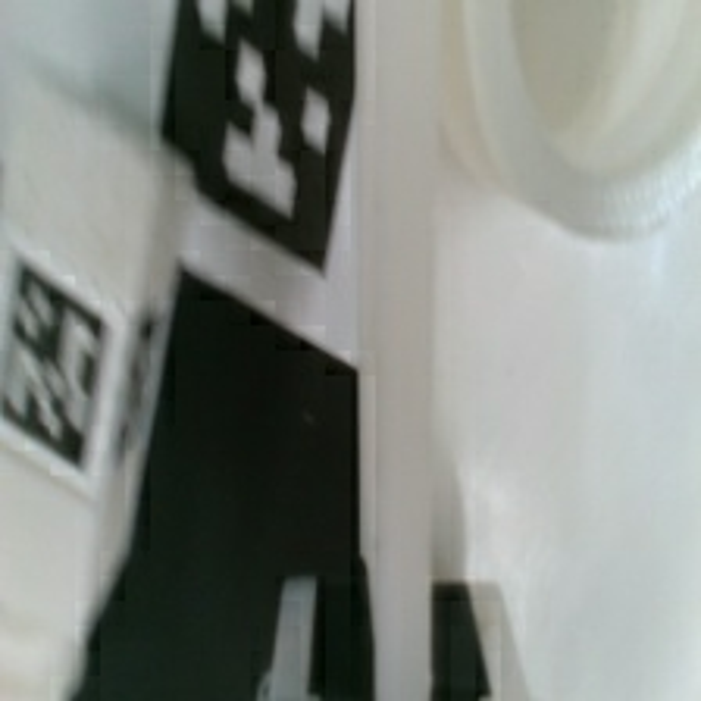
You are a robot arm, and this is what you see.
> Can you measure the spot at pixel (57, 596) to the tag seen at (267, 95)? Write "N/A" for anything that's not in the picture.
85 mm
> At what distance from the camera does the spot at pixel (611, 621) appear?
141 mm
